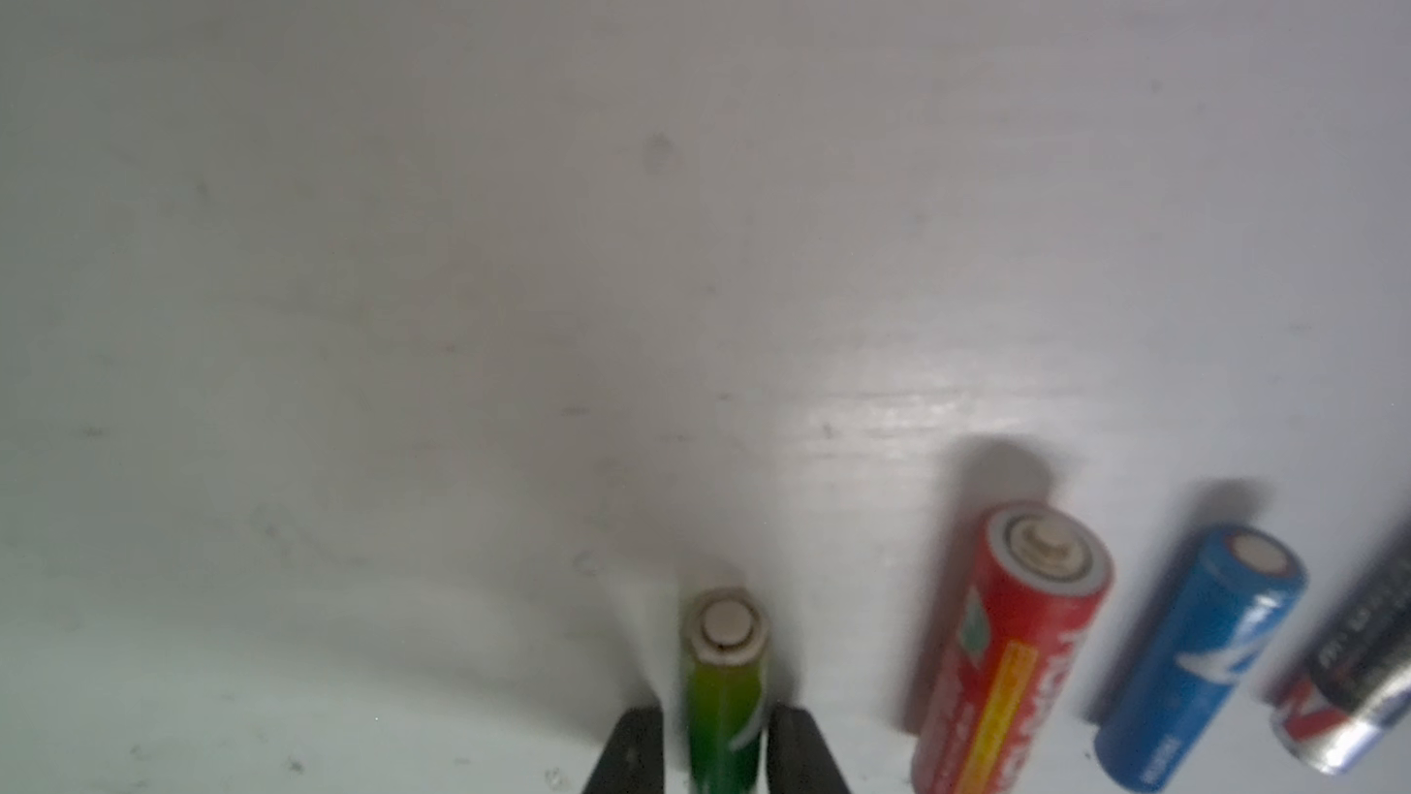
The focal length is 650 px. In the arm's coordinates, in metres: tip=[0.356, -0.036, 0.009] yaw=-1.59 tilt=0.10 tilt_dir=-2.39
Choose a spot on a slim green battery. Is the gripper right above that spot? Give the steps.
Slim green battery: at (723, 746)
Going straight down, the gripper lands at: (724, 741)
Gap right in the image ≈ -0.001 m
Gap up in the image ≈ 0.010 m
Image right, in the arm's axes = (cos(yaw), sin(yaw)) = (cos(-1.59), sin(-1.59)) = (-0.019, -1.000)
Image up, in the arm's axes = (-sin(yaw), cos(yaw)) = (1.000, -0.019)
Move = gap right · image right + gap up · image up = -0.001 · (-0.019, -1.000) + 0.010 · (1.000, -0.019) = (0.010, 0.001) m
Goal = tip + move = (0.356, -0.036) + (0.010, 0.001) = (0.366, -0.035) m
Length of the move = √(0.010² + 0.001²) = 0.010 m
Lined up (within 0.02 m)? 0.010 < 0.02, so yes
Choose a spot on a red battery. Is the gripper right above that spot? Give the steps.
Red battery: at (1009, 663)
Going straight down, the gripper lands at: (724, 741)
Gap right in the image ≈ 0.031 m
Gap up in the image ≈ 0.028 m
Image right, in the arm's axes = (cos(yaw), sin(yaw)) = (cos(-1.59), sin(-1.59)) = (-0.019, -1.000)
Image up, in the arm's axes = (-sin(yaw), cos(yaw)) = (1.000, -0.019)
Move = gap right · image right + gap up · image up = 0.031 · (-0.019, -1.000) + 0.028 · (1.000, -0.019) = (0.027, -0.032) m
Goal = tip + move = (0.356, -0.036) + (0.027, -0.032) = (0.383, -0.068) m
Length of the move = √(0.027² + (-0.032)²) = 0.042 m
Lined up (within 0.02 m)? 0.042 ≥ 0.02, so no
